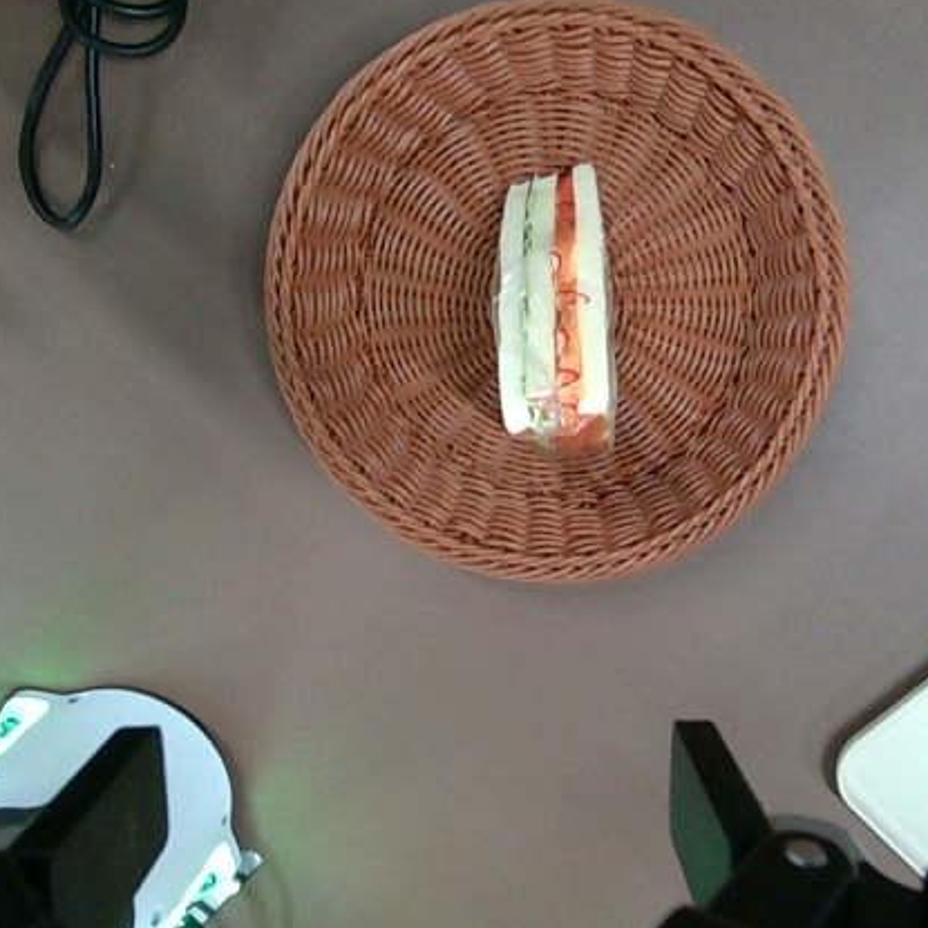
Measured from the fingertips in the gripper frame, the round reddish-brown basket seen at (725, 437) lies 121 mm to the right, 5 mm up and 319 mm forward.
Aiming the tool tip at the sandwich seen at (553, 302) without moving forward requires 24 mm to the right and 78 mm up.
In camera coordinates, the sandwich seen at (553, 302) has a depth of 401 mm.
